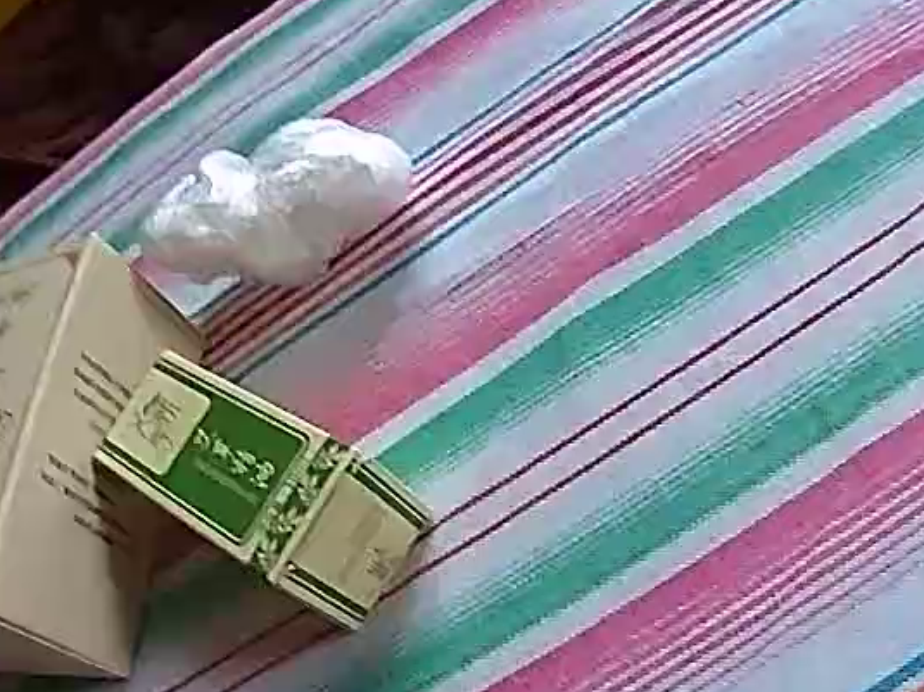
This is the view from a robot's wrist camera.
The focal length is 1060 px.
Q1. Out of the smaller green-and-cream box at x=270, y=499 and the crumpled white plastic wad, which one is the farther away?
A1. It would be the crumpled white plastic wad.

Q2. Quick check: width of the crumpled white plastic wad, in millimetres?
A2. I'd put it at 57mm.

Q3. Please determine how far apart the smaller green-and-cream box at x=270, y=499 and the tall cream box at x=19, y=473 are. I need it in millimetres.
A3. Just about 60mm.

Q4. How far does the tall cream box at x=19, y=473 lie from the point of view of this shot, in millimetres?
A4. The depth is 212mm.

